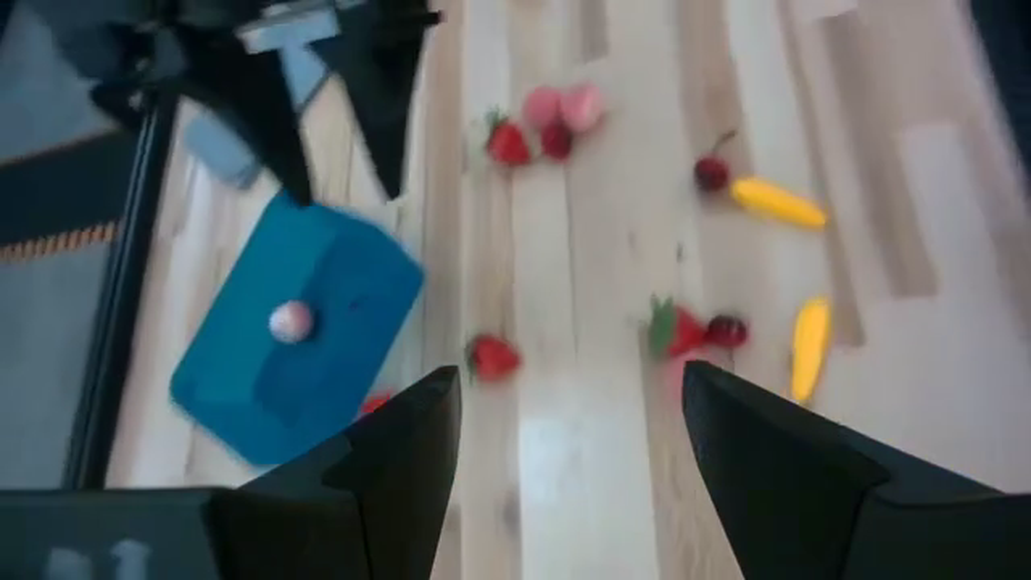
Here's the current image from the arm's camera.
Input: The gripper's maximum opening is 80 mm. Is the pink round fruit @ (x=292, y=321) narrow enough to go between the fingers?
Output: Yes
Input: Horizontal position check: is the strawberry @ (x=492, y=356) right or left of the pink round fruit @ (x=292, y=321) in the image?
Output: Right
Input: Would you say the strawberry @ (x=492, y=356) is wider than 84 mm?
Output: No
